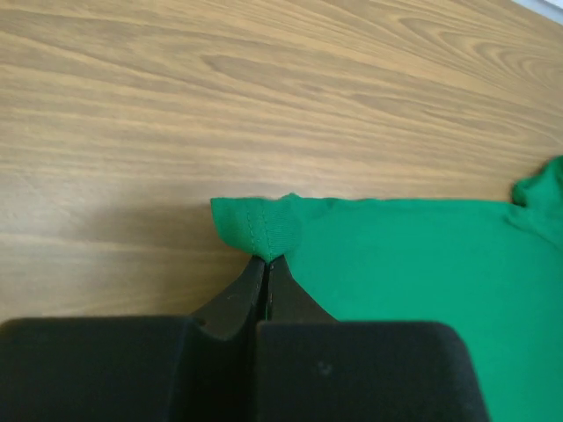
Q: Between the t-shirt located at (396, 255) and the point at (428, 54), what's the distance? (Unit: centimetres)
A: 18.1 cm
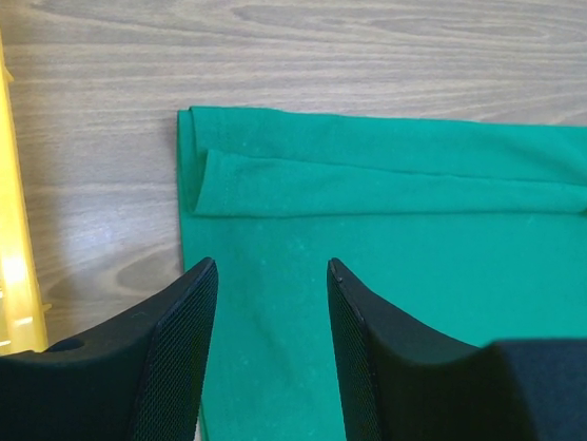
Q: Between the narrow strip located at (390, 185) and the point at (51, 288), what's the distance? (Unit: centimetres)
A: 23.5 cm
